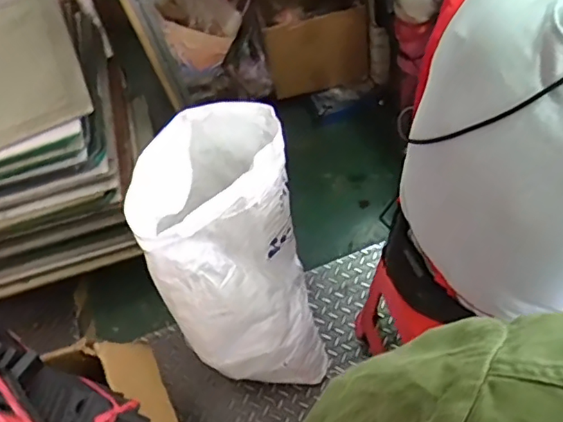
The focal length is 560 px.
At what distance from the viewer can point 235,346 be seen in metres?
1.24

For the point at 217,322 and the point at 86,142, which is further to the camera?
the point at 86,142

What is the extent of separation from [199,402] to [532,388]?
1.44 metres

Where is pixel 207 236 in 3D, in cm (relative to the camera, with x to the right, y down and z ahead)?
(-14.4, 5.0, 108.9)

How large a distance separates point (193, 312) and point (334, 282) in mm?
582

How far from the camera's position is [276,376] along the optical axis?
1.39 meters

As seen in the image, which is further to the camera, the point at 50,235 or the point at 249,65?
the point at 249,65

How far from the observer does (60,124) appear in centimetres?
133.3

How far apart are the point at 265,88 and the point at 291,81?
83 mm

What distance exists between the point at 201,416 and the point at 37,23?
45.48 inches

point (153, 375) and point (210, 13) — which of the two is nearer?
point (153, 375)

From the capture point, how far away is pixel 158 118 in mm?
1887

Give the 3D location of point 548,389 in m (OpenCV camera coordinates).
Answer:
(0.083, 0.055, 0.173)

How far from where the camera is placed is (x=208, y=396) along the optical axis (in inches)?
59.51

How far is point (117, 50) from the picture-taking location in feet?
5.85

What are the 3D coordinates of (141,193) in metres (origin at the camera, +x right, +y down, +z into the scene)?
(-0.252, -0.032, 1.010)

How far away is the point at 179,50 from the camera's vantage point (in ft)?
5.16

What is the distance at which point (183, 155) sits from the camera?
112.0cm

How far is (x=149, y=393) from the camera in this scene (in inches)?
50.14

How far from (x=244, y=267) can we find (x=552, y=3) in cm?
77.2

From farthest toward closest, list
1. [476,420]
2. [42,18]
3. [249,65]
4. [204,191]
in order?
[249,65] > [42,18] > [204,191] > [476,420]

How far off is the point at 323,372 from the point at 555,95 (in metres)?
1.11

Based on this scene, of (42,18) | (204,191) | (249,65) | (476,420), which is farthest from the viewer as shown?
(249,65)
